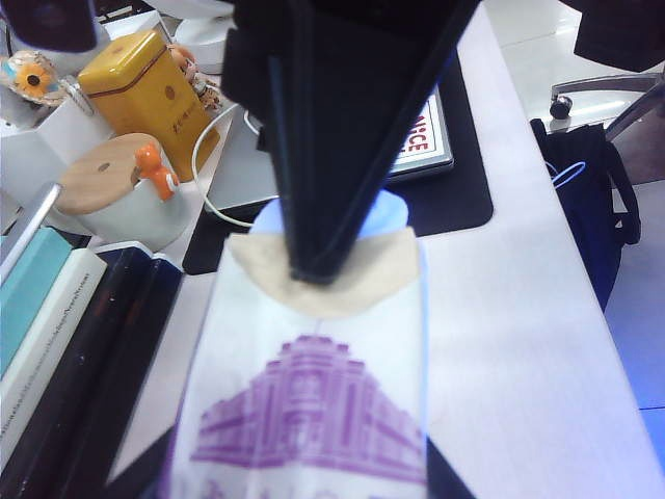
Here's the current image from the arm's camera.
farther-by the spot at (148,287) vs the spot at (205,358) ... 29 centimeters
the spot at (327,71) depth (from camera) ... 10 centimeters
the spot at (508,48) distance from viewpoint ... 199 centimeters
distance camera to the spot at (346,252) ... 11 centimeters
